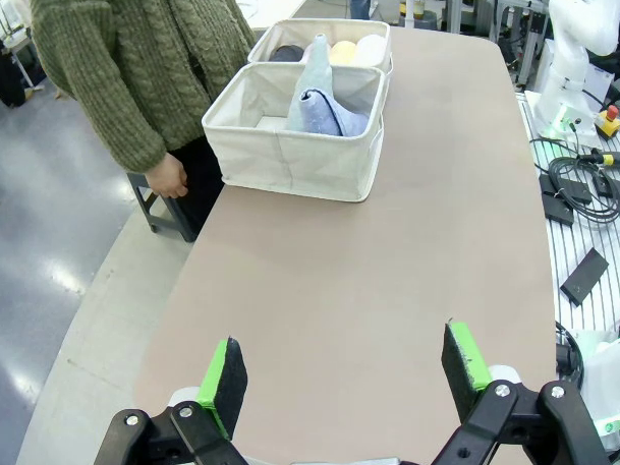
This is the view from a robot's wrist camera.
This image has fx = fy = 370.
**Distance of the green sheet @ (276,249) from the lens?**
This photo doesn't show any green sheet.

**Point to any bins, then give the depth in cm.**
(286,151), 56.4 centimetres

